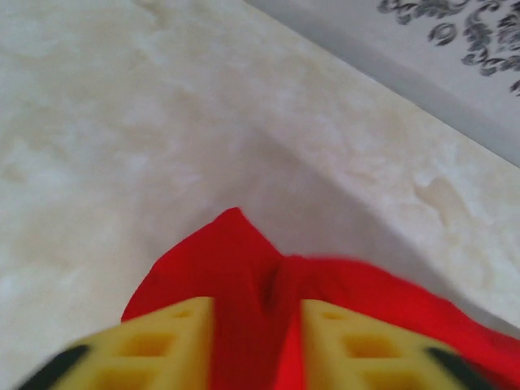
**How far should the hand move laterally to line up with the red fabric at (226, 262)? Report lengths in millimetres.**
Left: 15 millimetres.

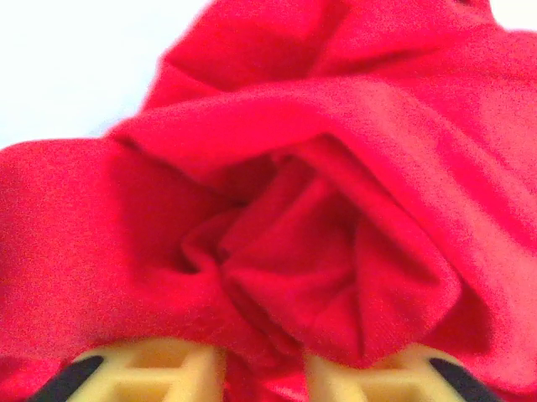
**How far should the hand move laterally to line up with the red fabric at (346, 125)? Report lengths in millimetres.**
Right: 17 millimetres.

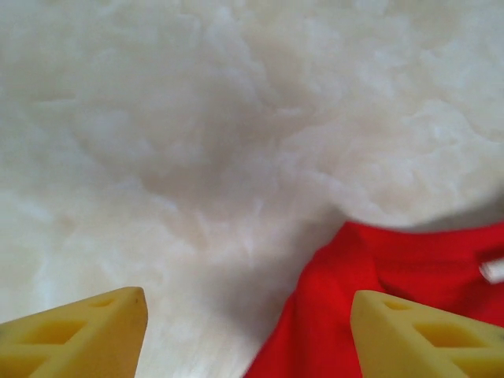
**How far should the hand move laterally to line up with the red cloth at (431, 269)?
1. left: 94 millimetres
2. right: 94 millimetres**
2. right: 94 millimetres

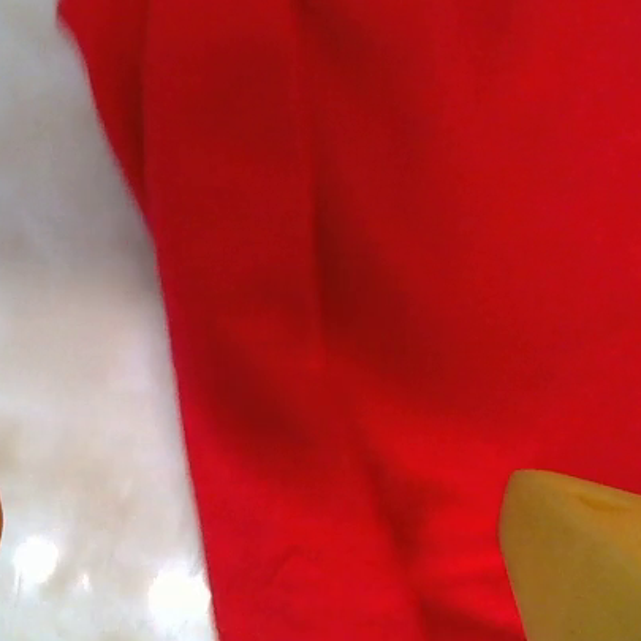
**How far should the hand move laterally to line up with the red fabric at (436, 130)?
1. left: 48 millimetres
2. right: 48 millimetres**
2. right: 48 millimetres

